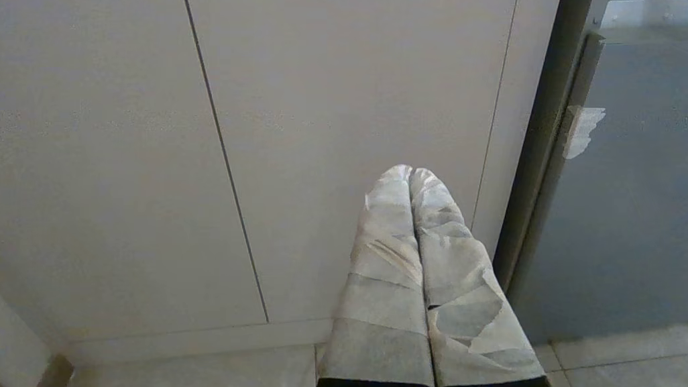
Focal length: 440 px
camera depth of point (x=597, y=112):
65 centimeters
distance from camera to point (x=523, y=194):
79 centimeters
depth of point (x=184, y=8):
58 centimeters
point-to-point distance point (x=239, y=349)–point (x=76, y=35):
76 centimeters
